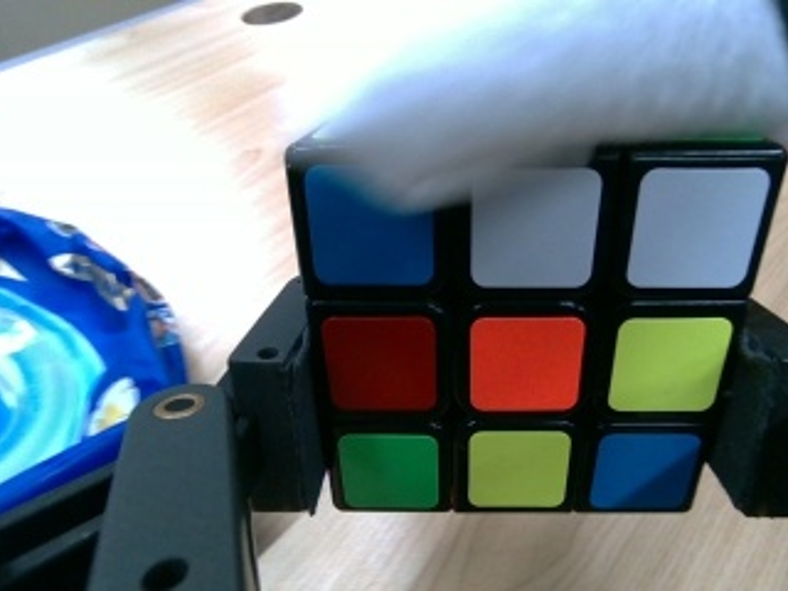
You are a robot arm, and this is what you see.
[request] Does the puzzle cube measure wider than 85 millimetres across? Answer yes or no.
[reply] no
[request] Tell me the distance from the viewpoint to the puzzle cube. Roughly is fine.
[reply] roughly 73 millimetres
